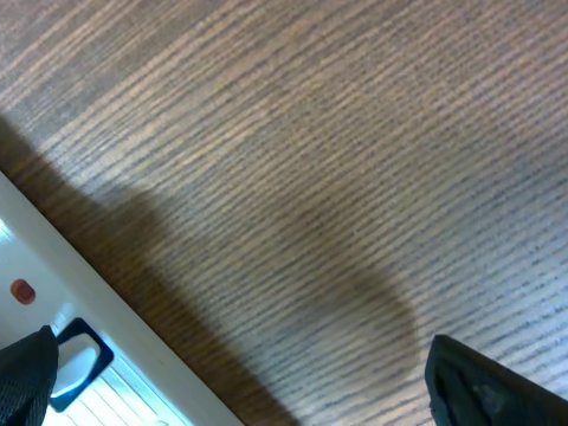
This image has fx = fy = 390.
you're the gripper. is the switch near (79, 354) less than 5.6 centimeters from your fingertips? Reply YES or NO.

YES

